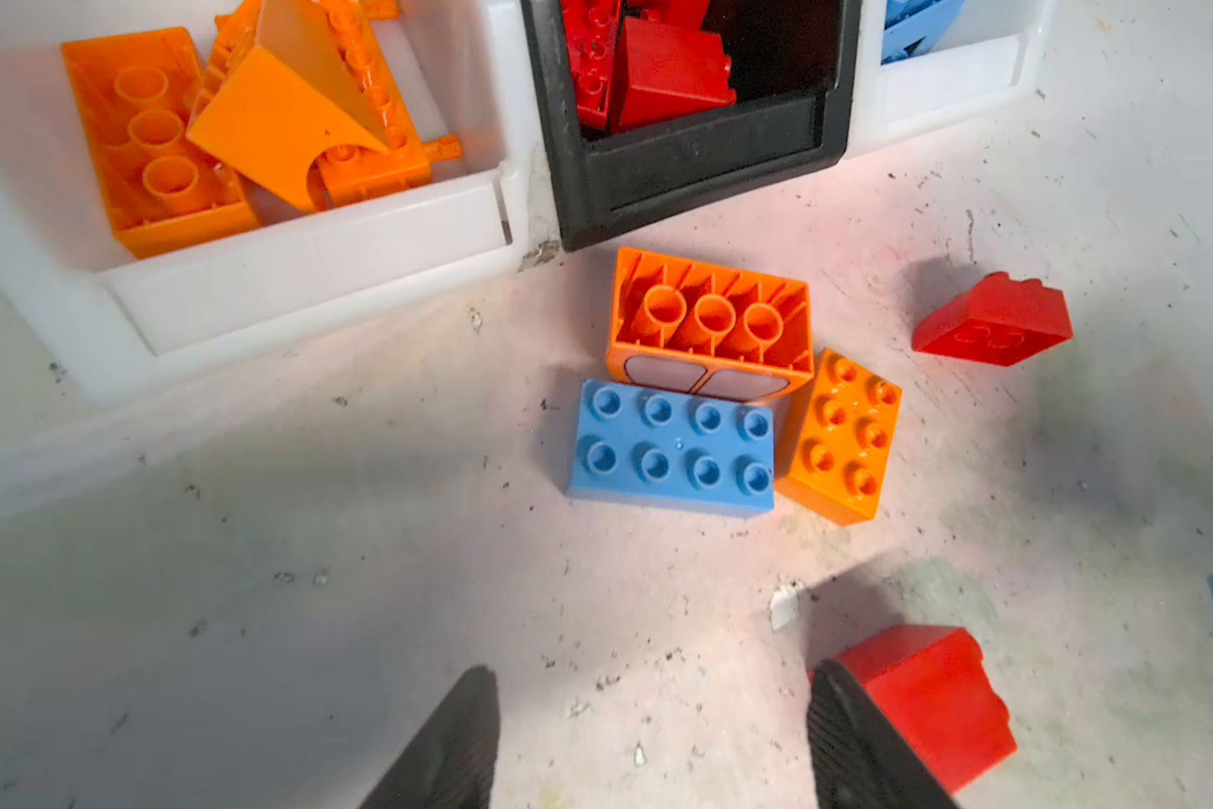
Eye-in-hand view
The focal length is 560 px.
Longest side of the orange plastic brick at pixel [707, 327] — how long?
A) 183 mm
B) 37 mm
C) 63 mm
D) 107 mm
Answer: C)
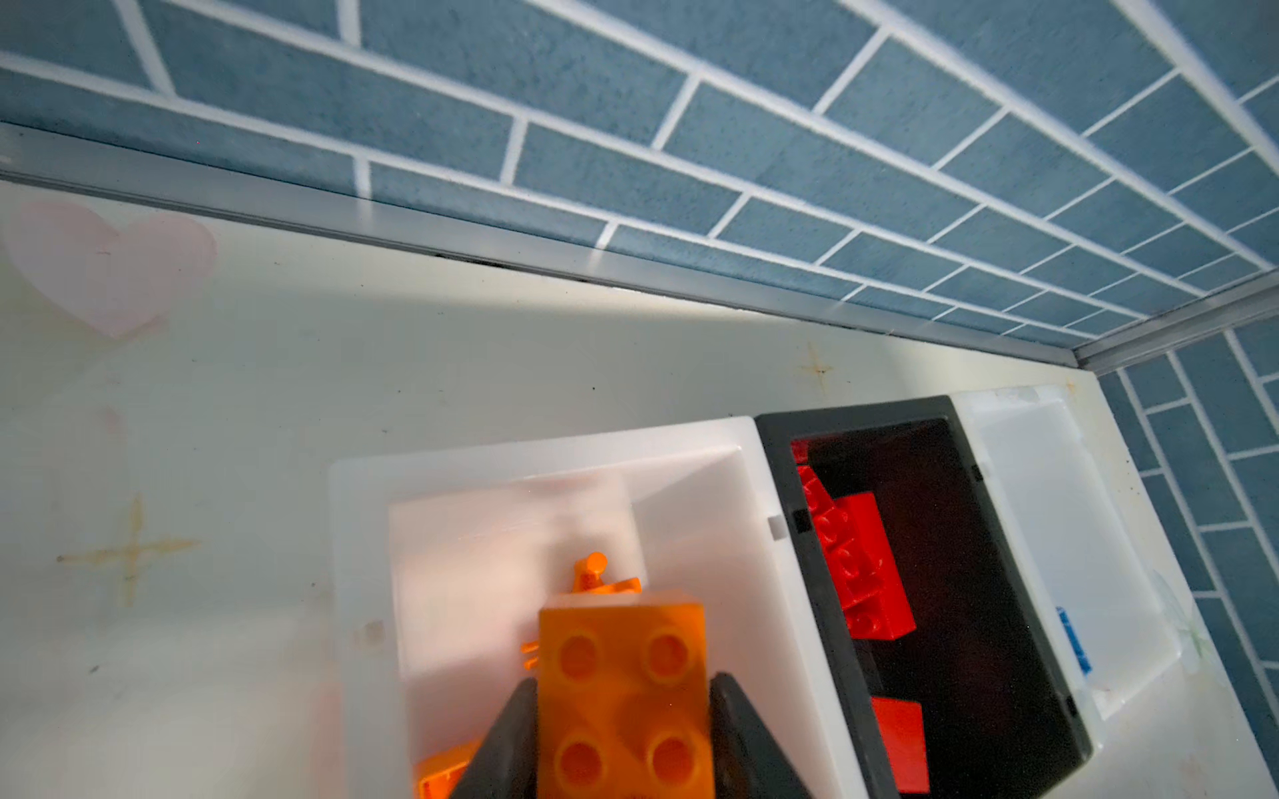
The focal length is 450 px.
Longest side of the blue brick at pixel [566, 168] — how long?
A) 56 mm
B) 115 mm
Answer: B)
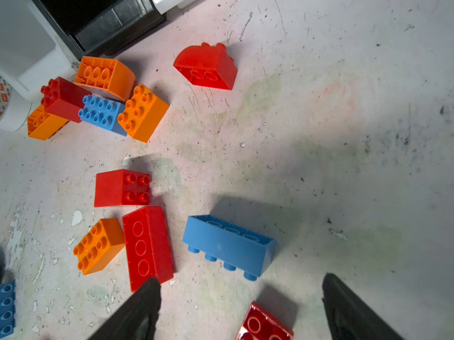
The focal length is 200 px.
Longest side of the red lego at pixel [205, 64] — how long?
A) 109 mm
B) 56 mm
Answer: B)
